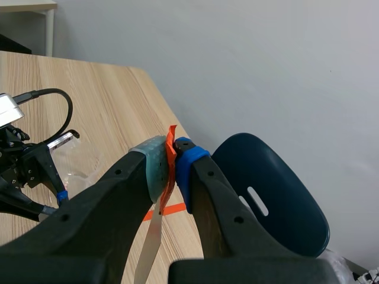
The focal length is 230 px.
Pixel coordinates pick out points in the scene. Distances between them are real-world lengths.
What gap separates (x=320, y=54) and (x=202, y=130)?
2.140ft

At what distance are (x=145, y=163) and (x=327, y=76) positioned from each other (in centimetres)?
106.8

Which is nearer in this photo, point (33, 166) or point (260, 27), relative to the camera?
point (33, 166)

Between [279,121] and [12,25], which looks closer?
[279,121]

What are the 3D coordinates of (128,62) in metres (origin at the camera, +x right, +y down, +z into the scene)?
(-0.335, -0.410, 1.205)

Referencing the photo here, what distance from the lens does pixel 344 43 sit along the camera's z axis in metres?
0.876

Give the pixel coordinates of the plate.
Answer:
[151,237]

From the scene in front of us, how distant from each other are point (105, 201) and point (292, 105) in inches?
43.87

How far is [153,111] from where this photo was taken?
2.609 feet

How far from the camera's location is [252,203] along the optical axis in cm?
76.4

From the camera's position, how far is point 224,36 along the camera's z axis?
1.002 metres

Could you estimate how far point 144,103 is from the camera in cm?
80.5

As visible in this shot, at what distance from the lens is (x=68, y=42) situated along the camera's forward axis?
1252mm

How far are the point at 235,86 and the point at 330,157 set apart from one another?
587 mm

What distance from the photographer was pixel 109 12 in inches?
43.15

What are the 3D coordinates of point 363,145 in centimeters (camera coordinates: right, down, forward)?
(78.4, 2.3, 105.4)

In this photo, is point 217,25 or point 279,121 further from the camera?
point 279,121

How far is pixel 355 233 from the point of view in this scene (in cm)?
132.9
